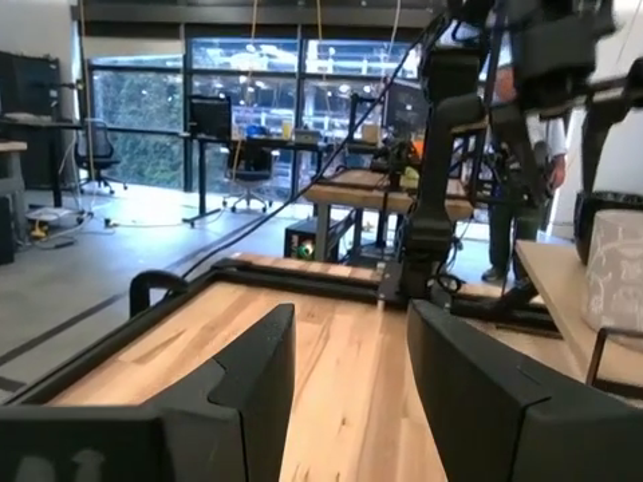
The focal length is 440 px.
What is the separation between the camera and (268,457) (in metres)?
0.073

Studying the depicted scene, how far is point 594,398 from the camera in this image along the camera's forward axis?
6.1cm

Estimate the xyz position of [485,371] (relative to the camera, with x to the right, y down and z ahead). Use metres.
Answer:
(0.026, 0.021, 0.069)

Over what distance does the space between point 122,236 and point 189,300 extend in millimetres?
3624

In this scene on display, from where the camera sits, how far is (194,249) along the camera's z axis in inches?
148.17

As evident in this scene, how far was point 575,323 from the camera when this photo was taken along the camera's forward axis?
15.02 inches

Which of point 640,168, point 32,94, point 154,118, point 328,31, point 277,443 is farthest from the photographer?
point 154,118

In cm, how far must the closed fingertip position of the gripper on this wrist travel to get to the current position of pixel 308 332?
55.5

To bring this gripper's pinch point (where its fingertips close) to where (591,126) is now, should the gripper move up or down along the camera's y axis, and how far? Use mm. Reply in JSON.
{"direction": "up", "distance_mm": 115}

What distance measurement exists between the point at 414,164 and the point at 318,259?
758mm

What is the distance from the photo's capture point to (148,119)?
5.124 m

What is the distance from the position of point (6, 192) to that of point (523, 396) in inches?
156.33

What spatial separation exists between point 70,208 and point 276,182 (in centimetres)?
217.6

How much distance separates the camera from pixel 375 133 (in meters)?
3.554

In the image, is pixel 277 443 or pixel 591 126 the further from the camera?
pixel 591 126

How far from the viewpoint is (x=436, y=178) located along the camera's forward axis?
2.202 feet

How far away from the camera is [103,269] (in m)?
3.159

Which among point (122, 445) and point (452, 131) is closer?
point (122, 445)

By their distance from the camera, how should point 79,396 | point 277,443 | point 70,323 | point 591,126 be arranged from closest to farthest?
point 277,443
point 591,126
point 79,396
point 70,323

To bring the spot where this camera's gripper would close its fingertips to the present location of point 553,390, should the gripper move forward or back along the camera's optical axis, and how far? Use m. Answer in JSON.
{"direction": "back", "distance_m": 0.047}

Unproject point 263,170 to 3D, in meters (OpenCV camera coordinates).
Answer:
(-0.651, -0.780, 4.823)

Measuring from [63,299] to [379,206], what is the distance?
202.5 centimetres

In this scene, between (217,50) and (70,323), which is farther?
(217,50)

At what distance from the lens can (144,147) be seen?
5.185 m

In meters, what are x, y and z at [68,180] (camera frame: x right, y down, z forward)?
(-2.763, -0.666, 4.649)

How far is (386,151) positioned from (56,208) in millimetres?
3472

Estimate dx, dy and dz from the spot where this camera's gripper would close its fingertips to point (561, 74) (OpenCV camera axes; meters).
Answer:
(0.181, -0.151, 0.234)
